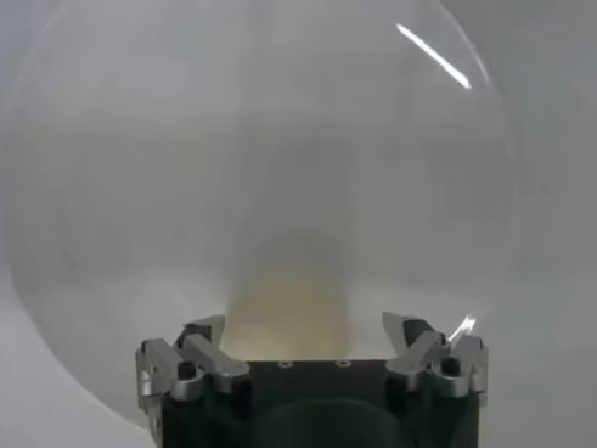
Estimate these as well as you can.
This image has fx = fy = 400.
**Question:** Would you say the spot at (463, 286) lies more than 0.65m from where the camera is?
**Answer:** No.

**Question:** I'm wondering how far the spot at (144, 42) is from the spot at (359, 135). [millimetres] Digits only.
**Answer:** 144

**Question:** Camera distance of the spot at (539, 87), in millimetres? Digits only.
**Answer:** 291

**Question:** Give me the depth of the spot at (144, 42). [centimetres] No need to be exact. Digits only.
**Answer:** 23

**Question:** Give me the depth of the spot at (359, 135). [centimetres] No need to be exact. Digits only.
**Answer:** 27

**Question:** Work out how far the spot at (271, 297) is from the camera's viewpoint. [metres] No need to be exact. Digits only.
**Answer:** 0.26

